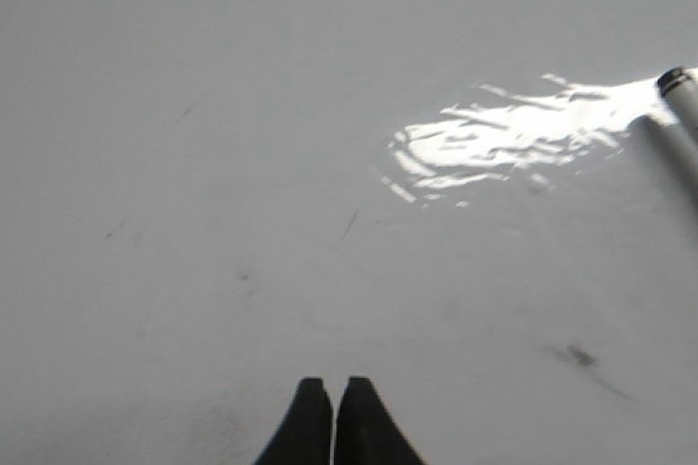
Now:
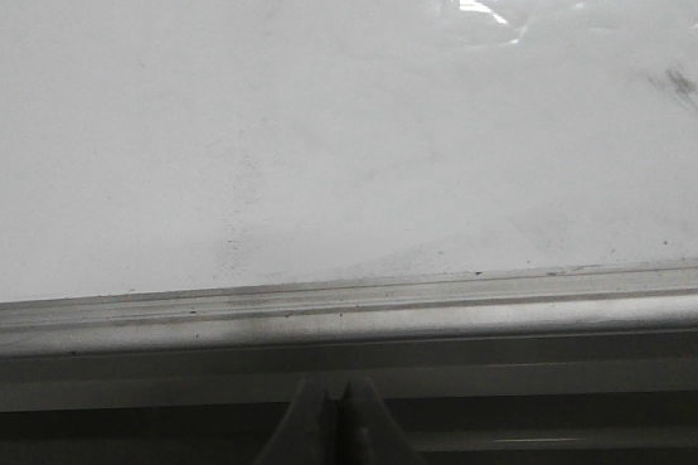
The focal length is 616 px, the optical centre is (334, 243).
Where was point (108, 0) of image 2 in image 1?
[119, 277]
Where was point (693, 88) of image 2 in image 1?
[592, 361]
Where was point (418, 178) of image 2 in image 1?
hidden
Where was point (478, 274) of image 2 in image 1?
out of view
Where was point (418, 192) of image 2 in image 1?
hidden
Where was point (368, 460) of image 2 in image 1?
on the gripper
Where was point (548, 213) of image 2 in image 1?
out of view
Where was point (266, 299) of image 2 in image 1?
out of view
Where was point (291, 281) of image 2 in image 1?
out of view
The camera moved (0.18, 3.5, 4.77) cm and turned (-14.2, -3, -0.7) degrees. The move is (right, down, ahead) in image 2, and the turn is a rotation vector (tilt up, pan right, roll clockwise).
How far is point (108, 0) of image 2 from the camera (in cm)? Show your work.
In image 1: (119, 277)
Lens distortion: small
Corrected for the turn = (119, 277) rotated by (14.2, 3, 0.7) degrees = (152, 121)
Parallax in y = 121 - 0 = 121 px
Pixels from centre = 121 - 243 = -122 px
Depth = (focal length · move down - pixels from centre · move ahead) / parallax = (616 · 3.5 - (-122) · 4.77) / 121 = (2156 - (-581.94)) / 121 = 2737.94 / 121 = 22.6 cm
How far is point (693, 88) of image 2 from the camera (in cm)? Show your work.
In image 1: (592, 361)
Lens distortion: small
Corrected for the turn = (592, 361) rotated by (14.2, 3, 0.7) degrees = (626, 211)
Parallax in y = 211 - 88 = 123 px
Pixels from centre = 211 - 243 = -32 px
Depth = (focal length · move down - pixels from centre · move ahead) / parallax = (616 · 3.5 - (-32) · 4.77) / 123 = (2156 - (-152.64)) / 123 = 2308.64 / 123 = 18.8 cm
